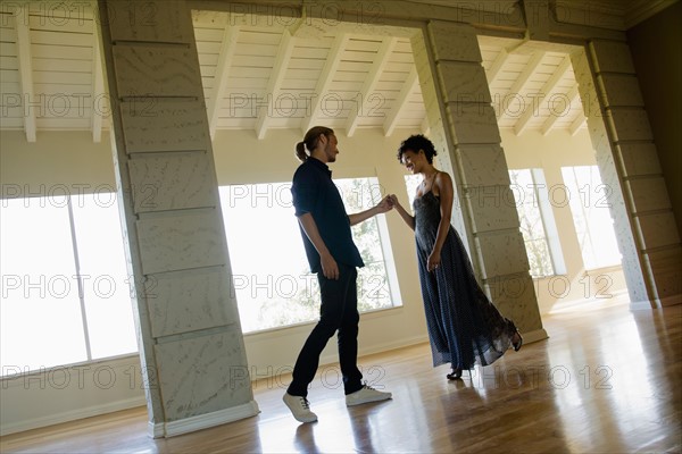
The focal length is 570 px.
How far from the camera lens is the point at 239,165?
6.26 m

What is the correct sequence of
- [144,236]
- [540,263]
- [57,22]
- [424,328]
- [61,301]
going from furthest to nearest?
[540,263], [424,328], [61,301], [57,22], [144,236]

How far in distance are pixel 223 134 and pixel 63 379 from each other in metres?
2.90

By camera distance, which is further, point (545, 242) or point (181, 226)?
point (545, 242)

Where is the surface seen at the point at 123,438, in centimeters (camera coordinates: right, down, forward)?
(-130, 126, 339)

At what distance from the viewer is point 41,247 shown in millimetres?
5387

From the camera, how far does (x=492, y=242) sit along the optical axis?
14.4 ft

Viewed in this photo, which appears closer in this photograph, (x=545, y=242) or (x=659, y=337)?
(x=659, y=337)

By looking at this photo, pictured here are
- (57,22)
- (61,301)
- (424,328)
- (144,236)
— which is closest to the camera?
(144,236)

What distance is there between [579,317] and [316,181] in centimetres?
448

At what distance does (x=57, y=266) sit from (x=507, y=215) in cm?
415

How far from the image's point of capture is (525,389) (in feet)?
8.45

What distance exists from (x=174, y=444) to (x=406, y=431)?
126cm

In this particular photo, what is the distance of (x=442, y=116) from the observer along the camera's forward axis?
4.46 m

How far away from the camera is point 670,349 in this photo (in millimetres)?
2977

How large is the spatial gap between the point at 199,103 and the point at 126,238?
3.08 feet

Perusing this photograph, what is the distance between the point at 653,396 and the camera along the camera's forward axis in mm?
2059

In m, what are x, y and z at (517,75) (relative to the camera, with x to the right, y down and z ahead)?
(2.13, -1.83, 6.86)

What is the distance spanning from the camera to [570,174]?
8680 millimetres

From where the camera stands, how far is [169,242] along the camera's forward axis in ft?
10.6

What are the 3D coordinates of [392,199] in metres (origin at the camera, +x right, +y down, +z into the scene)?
(0.28, -0.15, 3.12)

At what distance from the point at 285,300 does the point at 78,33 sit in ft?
11.0

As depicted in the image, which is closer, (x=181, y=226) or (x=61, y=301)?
(x=181, y=226)
